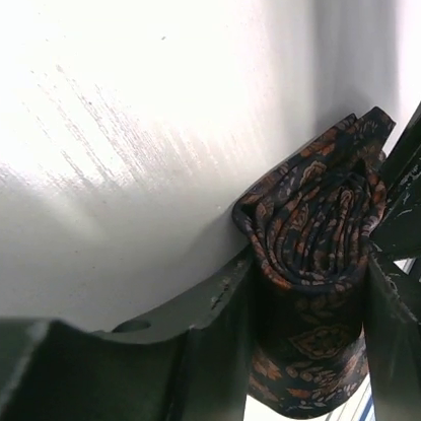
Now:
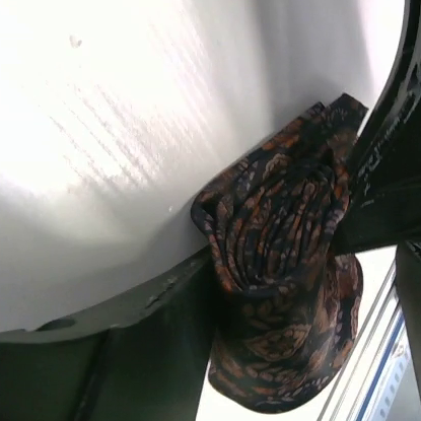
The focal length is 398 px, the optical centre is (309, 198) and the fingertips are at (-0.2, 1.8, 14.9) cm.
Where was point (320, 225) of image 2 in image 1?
[358, 229]
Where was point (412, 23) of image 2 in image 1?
out of view
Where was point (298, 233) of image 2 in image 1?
[341, 236]
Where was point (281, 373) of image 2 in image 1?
[321, 374]
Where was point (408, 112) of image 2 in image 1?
out of view
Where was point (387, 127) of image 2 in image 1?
out of view
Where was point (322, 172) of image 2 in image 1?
[356, 181]
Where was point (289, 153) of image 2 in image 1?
[325, 161]
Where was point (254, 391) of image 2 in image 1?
[288, 393]
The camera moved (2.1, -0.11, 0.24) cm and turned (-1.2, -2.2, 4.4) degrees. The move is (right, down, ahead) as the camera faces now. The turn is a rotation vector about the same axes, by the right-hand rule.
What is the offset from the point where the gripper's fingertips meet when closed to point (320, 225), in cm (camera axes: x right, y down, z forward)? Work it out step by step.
In image 1: (358, 229)
Lens distortion: small
With the camera's turn undone = (358, 229) rotated by (1.2, 2.2, -4.4) degrees = (375, 216)
Shift in x = 375 - 320 = 55 px
Pixels from centre = 375 - 309 = 66 px
Depth = (focal length · move right - pixels from centre · move ahead) / shift = (398 · 2.1 - 66 · 0.24) / 55 = (835.8 - 15.84) / 55 = 819.96 / 55 = 14.9 cm
Right of the camera = (x - centre x) · depth / focal length = (320 - 309) · 14.9 / 398 = 0.4 cm
Down from the camera = (y - centre y) · depth / focal length = (225 - 198) · 14.9 / 398 = 1.0 cm
From the fingertips = (right, down, depth) - fingertips = (0.4, 1.0, 14.9) - (-0.2, 1.8, 14.9) = (0.6, -0.8, 0.0) cm
Is that point where the fingertips would close? maybe
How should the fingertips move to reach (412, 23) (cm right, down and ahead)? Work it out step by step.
In image 1: out of view, so can't triangulate
Depth ≈ 13.4 cm
Right of the camera = (x - centre x) · depth / focal length = (412 - 309) · 13.4 / 398 = 3.5 cm
Down from the camera = (y - centre y) · depth / focal length = (23 - 198) · 13.4 / 398 = -5.9 cm
From the fingertips = (right, down, depth) - fingertips = (3.5, -5.9, 13.4) - (-0.2, 1.8, 14.9) = (3.7, -7.7, -1.5) cm
Is that point where the fingertips would close? no
